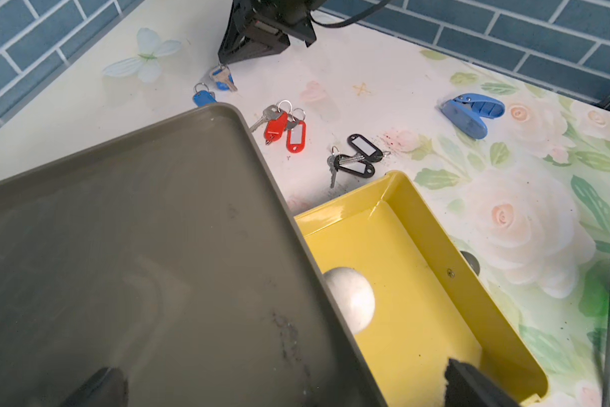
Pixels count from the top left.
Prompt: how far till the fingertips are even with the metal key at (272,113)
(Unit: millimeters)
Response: I'd say 363 mm.

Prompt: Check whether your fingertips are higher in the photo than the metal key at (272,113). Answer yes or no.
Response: No.

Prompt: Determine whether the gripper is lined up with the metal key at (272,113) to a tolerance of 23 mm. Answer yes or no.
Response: no

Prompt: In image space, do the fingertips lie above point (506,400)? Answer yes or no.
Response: Yes.

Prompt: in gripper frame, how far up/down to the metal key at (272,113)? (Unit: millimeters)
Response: Move 38 mm down.

